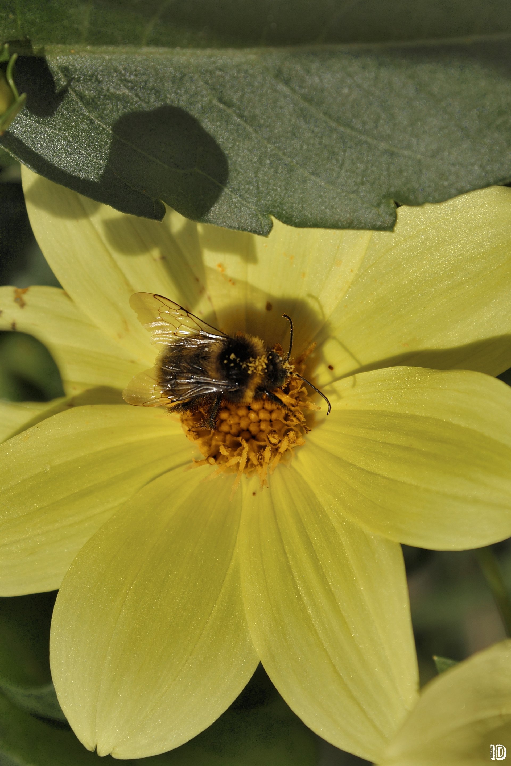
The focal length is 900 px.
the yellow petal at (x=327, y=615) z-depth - 86 mm
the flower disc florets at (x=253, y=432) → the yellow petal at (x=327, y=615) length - 22 mm
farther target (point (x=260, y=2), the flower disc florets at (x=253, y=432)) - the flower disc florets at (x=253, y=432)
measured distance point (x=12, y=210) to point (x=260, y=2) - 45 mm
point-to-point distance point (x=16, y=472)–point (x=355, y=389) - 36 mm
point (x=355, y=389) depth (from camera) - 92 mm
